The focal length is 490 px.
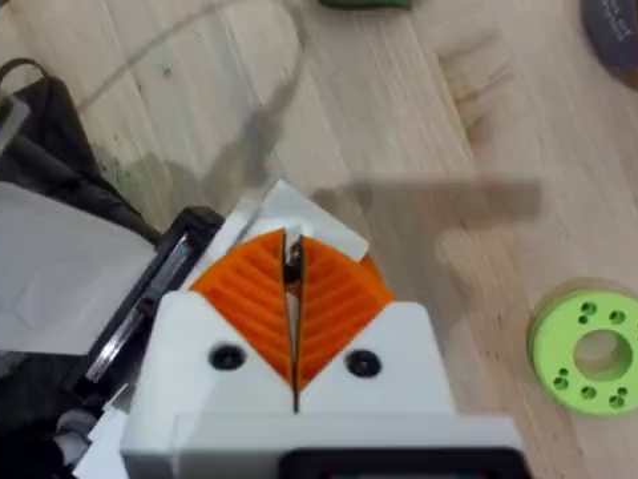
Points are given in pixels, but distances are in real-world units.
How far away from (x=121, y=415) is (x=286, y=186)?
0.127 m

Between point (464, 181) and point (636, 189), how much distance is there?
0.114m

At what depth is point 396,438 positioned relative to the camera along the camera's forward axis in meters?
0.096

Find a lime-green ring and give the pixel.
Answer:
(596, 353)

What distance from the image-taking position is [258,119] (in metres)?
0.376

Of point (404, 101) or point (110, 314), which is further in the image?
point (404, 101)

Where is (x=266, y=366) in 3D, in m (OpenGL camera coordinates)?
(-0.012, -0.030, -0.113)

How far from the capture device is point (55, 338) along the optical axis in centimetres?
19.5

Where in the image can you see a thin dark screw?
(290,261)

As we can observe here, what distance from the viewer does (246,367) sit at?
0.113 meters

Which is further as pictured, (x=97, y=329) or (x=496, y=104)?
(x=496, y=104)

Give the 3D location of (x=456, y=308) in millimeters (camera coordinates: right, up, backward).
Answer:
(102, -51, -374)

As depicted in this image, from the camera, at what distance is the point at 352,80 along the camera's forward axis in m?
0.366

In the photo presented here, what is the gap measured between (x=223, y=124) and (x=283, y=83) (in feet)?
0.186

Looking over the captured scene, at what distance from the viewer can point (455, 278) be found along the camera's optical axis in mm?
372

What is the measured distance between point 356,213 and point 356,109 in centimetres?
7.8

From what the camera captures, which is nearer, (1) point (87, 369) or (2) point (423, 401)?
(2) point (423, 401)

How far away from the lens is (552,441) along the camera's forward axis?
1.233 ft

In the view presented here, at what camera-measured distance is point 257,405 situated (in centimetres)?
10.4
